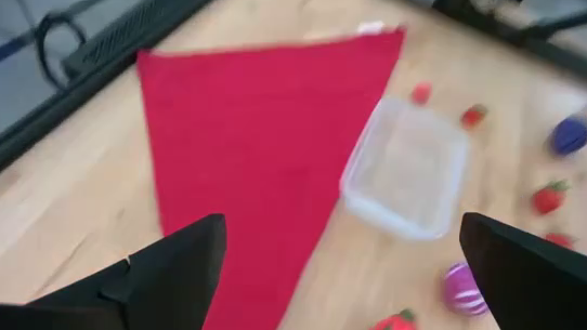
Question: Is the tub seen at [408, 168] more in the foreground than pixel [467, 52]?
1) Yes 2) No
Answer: 1) Yes

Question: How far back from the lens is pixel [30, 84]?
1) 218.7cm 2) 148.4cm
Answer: 2) 148.4cm

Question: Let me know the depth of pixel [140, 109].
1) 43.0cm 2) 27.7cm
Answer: 1) 43.0cm

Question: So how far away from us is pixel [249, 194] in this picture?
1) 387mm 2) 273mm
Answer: 1) 387mm

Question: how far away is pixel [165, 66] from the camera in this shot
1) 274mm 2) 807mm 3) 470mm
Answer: 3) 470mm

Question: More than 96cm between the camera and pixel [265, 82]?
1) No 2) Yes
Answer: 1) No

